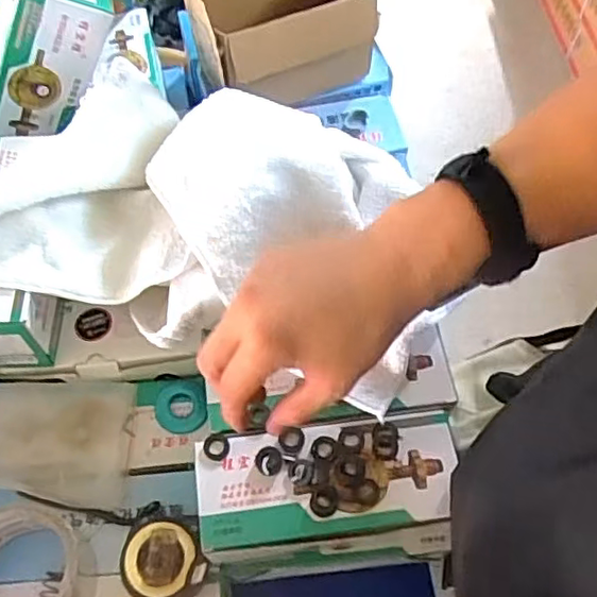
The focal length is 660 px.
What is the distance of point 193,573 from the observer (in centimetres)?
45.4

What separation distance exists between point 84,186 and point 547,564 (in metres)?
0.408

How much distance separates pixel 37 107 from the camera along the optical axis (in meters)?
0.596

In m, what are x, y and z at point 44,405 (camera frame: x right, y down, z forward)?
(-0.208, 0.087, 0.528)

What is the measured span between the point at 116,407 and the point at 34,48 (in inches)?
12.30

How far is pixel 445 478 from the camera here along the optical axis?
17.56 inches

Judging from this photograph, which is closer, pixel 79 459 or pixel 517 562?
pixel 517 562

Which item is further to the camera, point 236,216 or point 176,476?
point 176,476

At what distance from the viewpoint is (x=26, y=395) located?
524 mm

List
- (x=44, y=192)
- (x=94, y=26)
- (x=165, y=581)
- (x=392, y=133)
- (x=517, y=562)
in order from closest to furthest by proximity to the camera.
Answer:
(x=517, y=562) → (x=165, y=581) → (x=44, y=192) → (x=94, y=26) → (x=392, y=133)

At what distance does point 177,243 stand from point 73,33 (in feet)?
0.733

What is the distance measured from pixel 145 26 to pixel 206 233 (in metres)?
0.323

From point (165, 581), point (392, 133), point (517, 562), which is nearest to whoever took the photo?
point (517, 562)

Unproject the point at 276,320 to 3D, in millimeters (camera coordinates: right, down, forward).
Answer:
(-11, 11, 336)

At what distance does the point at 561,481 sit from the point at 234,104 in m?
0.364

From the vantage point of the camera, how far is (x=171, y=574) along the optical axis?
45.0cm

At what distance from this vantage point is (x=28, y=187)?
494 mm

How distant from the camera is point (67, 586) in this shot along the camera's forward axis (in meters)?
0.442

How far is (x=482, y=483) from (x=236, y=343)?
0.162m

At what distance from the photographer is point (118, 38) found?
2.136 feet

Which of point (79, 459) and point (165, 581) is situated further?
point (79, 459)

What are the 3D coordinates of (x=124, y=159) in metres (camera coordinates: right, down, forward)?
(-0.143, -0.114, 0.535)

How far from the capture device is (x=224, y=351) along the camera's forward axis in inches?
14.25
